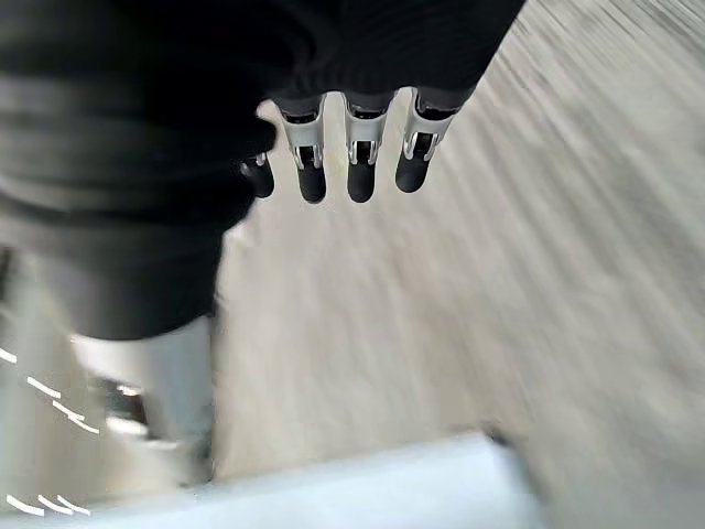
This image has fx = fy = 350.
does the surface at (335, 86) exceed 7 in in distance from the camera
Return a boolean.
false
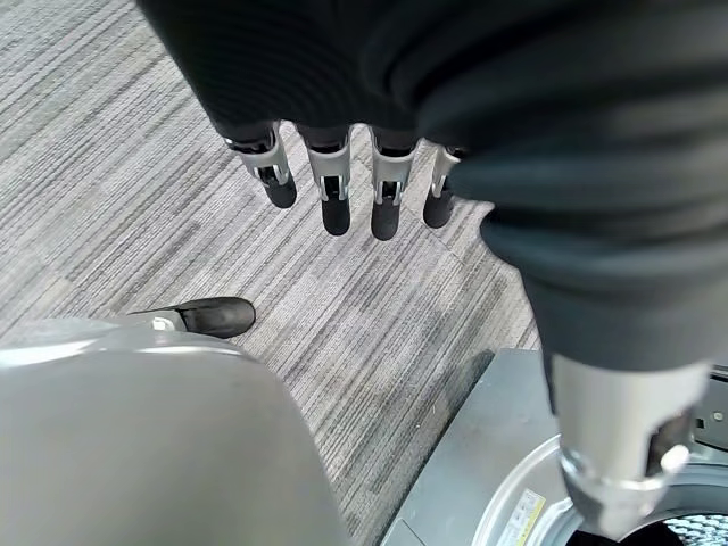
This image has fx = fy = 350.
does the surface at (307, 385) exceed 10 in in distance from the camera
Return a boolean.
true
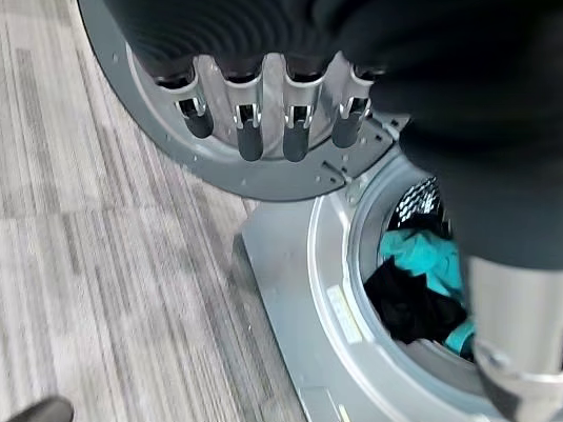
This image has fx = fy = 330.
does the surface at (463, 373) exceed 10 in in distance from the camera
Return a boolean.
true
